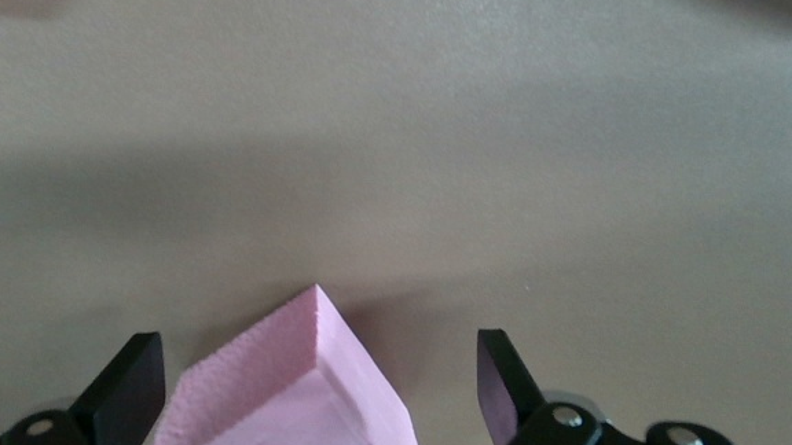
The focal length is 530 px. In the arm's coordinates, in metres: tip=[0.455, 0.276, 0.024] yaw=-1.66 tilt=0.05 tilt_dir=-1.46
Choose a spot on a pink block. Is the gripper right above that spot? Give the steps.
Pink block: at (292, 398)
Spot straight below the gripper: (320, 339)
Error right in the image ≈ -0.007 m
Error up in the image ≈ -0.002 m
Image right, in the arm's axes = (cos(yaw), sin(yaw)) = (cos(-1.66), sin(-1.66)) = (-0.089, -0.996)
Image up, in the arm's axes = (-sin(yaw), cos(yaw)) = (0.996, -0.089)
Move = error right * image right + error up * image up = -0.007 * (-0.089, -0.996) + (-0.002) * (0.996, -0.089) = (-0.001, 0.007) m
Goal = tip + move = (0.455, 0.276) + (-0.001, 0.007) = (0.454, 0.283) m
Distance to move = sqrt((-0.001)^2 + 0.007^2) = 0.007 m
Lined up (within 0.02 m)? 0.007 < 0.02, so yes
